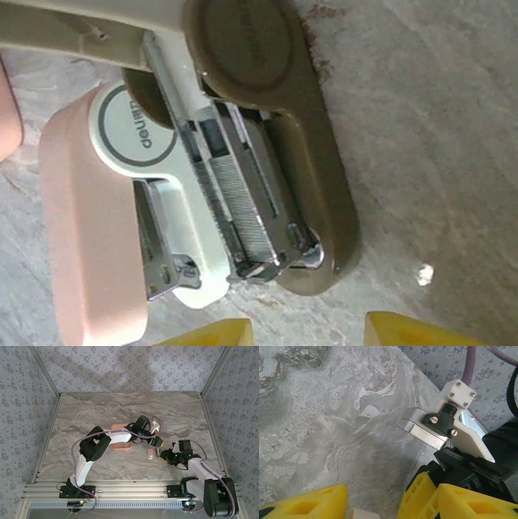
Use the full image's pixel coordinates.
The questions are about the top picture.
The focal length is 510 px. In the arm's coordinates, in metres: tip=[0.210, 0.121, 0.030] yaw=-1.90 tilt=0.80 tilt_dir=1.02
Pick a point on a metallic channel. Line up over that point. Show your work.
Metallic channel: at (239, 185)
Going straight down, the gripper lands at: (373, 295)
Gap right in the picture ≈ -0.020 m
Gap up in the picture ≈ 0.024 m
Picture right, in the arm's axes = (cos(yaw), sin(yaw)) = (cos(-1.90), sin(-1.90)) = (-0.323, -0.946)
Picture up, in the arm's axes = (-sin(yaw), cos(yaw)) = (0.946, -0.323)
Move = gap right × picture right + gap up × picture up = -0.020 × (-0.323, -0.946) + 0.024 × (0.946, -0.323) = (0.029, 0.011) m
Target = tip + move = (0.210, 0.121) + (0.029, 0.011) = (0.239, 0.132) m
Distance to move = √(0.029² + 0.011²) = 0.031 m
Lined up already (within 0.02 m)? 0.031 ≥ 0.02, so no
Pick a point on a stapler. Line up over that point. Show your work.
Stapler: at (209, 184)
Going straight down, the gripper lands at: (373, 295)
Gap right in the picture ≈ -0.028 m
Gap up in the picture ≈ 0.022 m
Picture right, in the arm's axes = (cos(yaw), sin(yaw)) = (cos(-1.90), sin(-1.90)) = (-0.323, -0.946)
Picture up, in the arm's axes = (-sin(yaw), cos(yaw)) = (0.946, -0.323)
Move = gap right × picture right + gap up × picture up = -0.028 × (-0.323, -0.946) + 0.022 × (0.946, -0.323) = (0.030, 0.019) m
Target = tip + move = (0.210, 0.121) + (0.030, 0.019) = (0.240, 0.140) m
Distance to move = √(0.030² + 0.019²) = 0.036 m
Lined up already (within 0.02 m)? 0.036 ≥ 0.02, so no
